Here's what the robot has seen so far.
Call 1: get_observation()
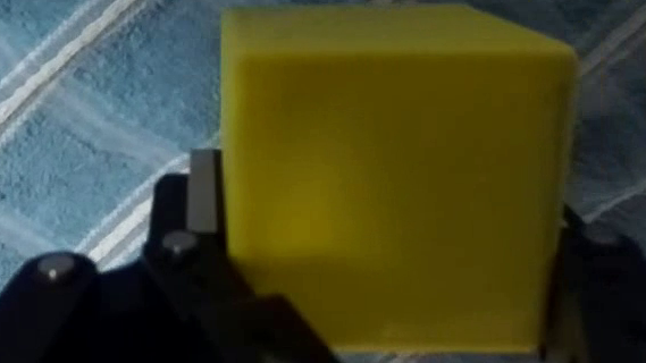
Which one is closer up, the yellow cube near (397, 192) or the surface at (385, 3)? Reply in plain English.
Going with the yellow cube near (397, 192).
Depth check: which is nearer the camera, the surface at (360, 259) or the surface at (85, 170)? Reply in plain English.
The surface at (360, 259) is closer to the camera.
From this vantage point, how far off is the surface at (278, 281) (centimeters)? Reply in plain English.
The depth is 13.0 centimetres.
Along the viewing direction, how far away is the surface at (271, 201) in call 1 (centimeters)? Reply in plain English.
About 12.5 centimetres.
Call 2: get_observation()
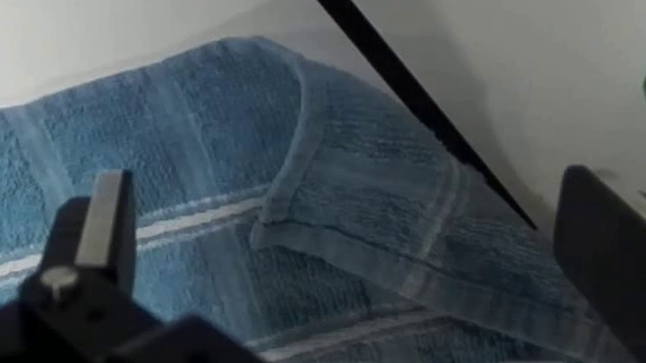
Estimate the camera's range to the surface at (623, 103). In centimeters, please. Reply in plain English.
Estimated at 27.2 centimetres.
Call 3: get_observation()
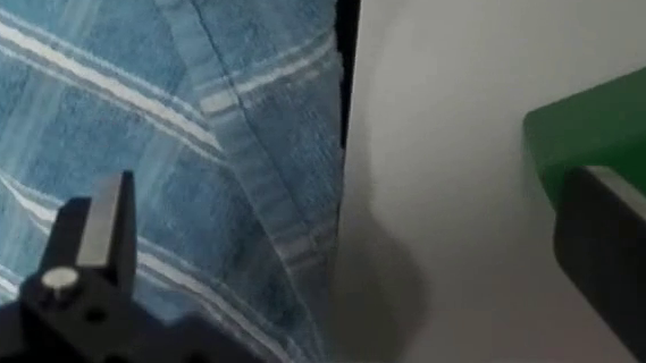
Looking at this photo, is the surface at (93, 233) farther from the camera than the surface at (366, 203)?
no
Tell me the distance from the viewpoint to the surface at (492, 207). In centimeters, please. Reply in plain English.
Roughly 27.3 centimetres.
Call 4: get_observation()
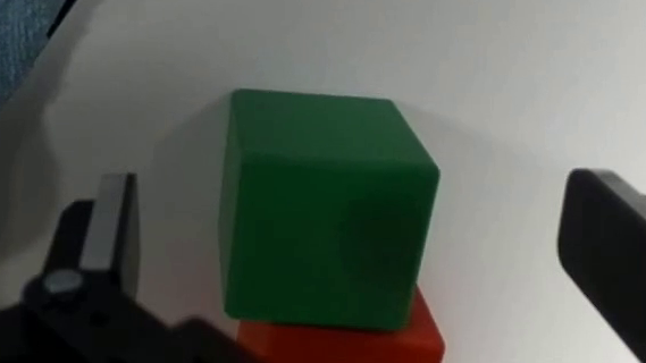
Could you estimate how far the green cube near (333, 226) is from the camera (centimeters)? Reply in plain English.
20.2 centimetres, roughly.
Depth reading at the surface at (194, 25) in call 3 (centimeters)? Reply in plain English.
Around 25.2 centimetres.
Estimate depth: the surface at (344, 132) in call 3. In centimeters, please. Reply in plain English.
27.1 centimetres or so.
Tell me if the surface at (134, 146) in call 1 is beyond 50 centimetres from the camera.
no
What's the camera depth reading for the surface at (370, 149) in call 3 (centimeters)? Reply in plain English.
That's 27.1 centimetres.
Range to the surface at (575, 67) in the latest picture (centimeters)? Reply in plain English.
Its depth is about 24.8 centimetres.
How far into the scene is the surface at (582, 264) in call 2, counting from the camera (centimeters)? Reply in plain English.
It's roughly 16.6 centimetres from the lens.
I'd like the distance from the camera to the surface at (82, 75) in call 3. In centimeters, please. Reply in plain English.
About 27.0 centimetres.
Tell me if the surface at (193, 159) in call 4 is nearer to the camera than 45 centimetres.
yes
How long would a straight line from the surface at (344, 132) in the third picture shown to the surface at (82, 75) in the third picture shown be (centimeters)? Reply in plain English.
About 9.6 centimetres, straight-line.
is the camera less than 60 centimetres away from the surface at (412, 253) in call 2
yes
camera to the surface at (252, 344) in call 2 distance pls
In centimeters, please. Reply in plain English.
Around 28.7 centimetres.
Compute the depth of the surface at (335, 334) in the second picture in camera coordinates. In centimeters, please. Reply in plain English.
It's 29.0 centimetres away.
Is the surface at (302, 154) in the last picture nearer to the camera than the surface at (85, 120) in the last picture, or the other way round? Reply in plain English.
The surface at (302, 154) in the last picture is closer to the camera.
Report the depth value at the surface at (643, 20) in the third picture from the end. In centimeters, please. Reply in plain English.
I'd say 26.4 centimetres.
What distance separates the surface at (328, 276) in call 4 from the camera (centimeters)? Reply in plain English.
The depth is 20.9 centimetres.
